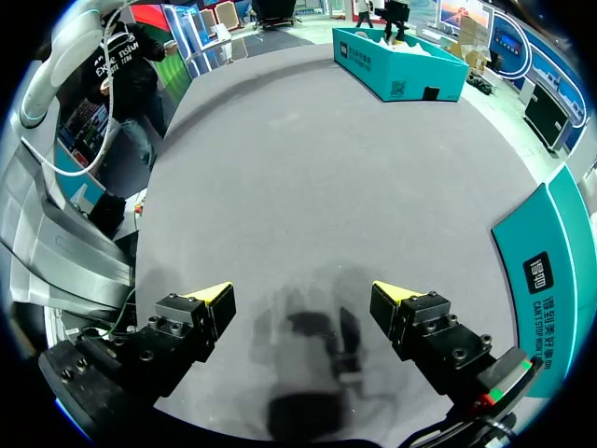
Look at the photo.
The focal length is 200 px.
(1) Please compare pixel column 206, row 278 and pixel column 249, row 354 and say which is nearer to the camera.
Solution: pixel column 249, row 354
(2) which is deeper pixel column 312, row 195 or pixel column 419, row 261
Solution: pixel column 312, row 195
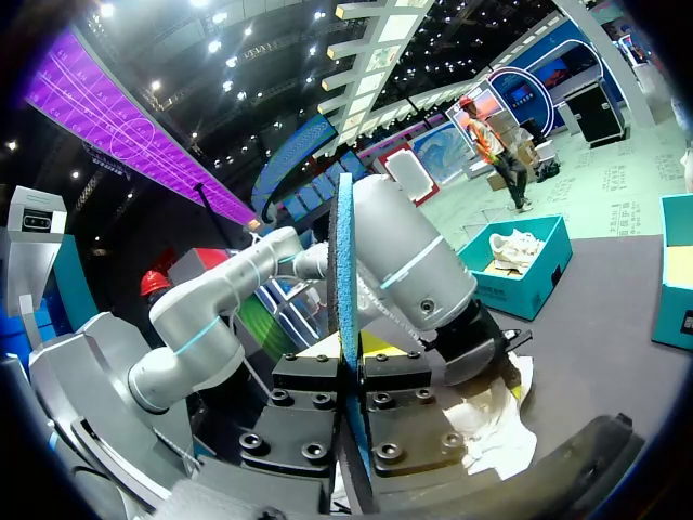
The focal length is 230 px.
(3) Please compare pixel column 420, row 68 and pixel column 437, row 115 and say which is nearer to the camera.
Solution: pixel column 420, row 68
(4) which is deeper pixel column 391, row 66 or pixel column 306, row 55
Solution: pixel column 391, row 66
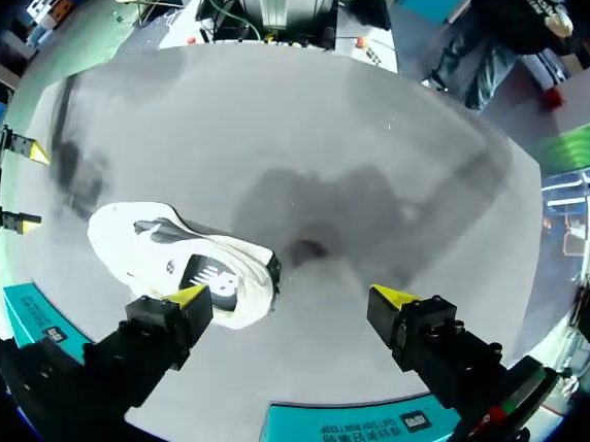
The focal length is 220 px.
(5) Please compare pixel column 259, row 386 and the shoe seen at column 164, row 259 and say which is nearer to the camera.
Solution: the shoe seen at column 164, row 259
